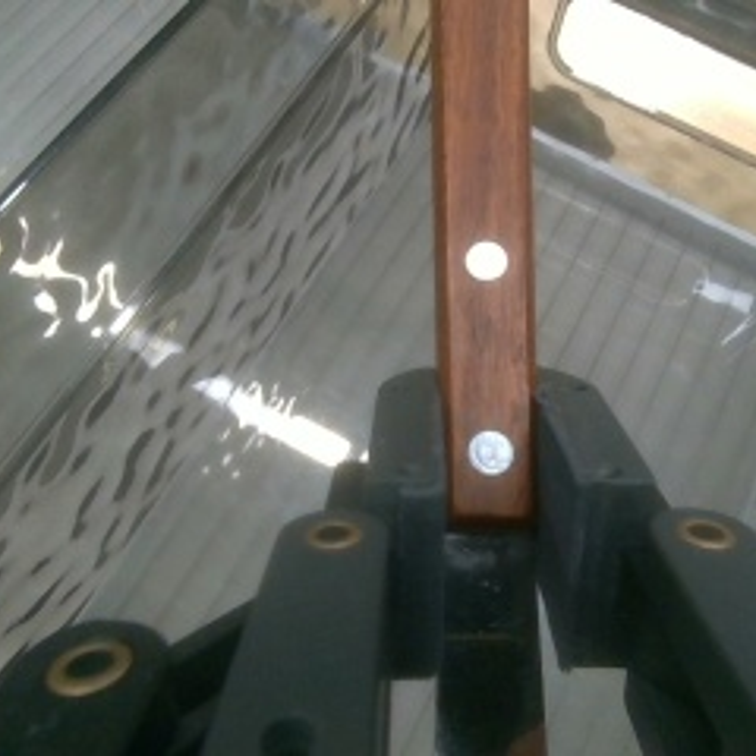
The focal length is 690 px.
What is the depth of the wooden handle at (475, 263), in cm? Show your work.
Real span ≈ 1.3 cm
Edges: (435, 264), (533, 263)
Apparent span = √((533 - 435)² + (264 - 263)²) = 98 px
Depth = focal length × real span / apparent span = 690 × 1.3 / 98 = 9.2 cm
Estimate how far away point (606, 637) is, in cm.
7.6
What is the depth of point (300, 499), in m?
0.19
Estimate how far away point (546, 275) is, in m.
0.22
